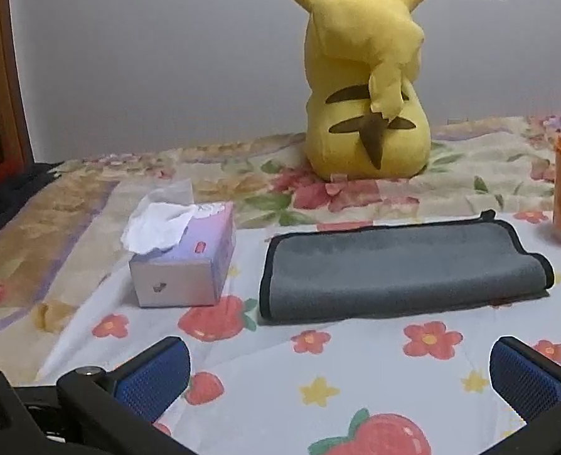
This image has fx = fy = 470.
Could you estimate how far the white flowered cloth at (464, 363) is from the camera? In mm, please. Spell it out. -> three hundred fifty-four millimetres
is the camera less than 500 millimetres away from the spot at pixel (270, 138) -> no
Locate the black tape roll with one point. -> can't see any black tape roll
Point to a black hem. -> (267, 275)
